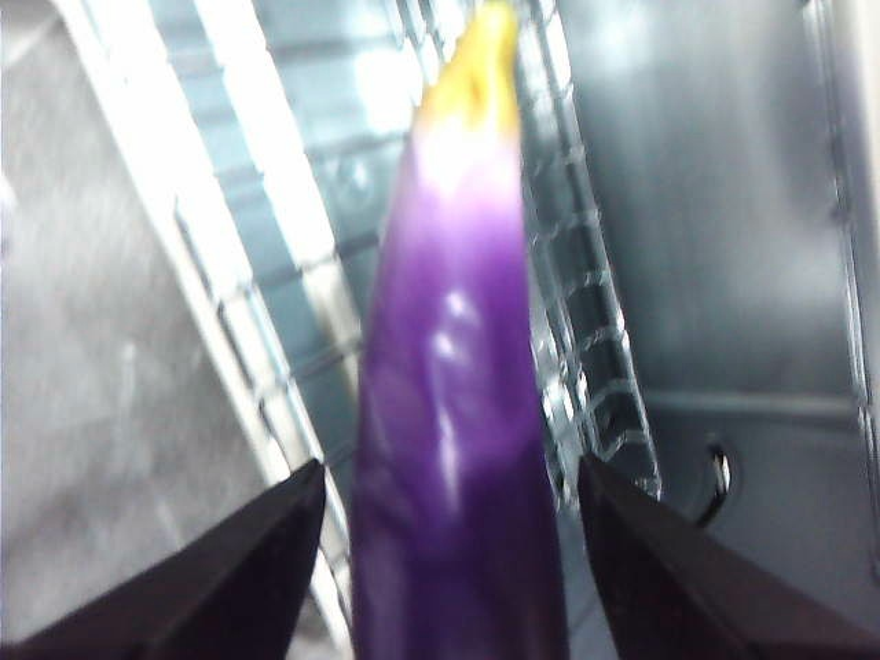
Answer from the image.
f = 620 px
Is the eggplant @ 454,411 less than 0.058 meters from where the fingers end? Yes.
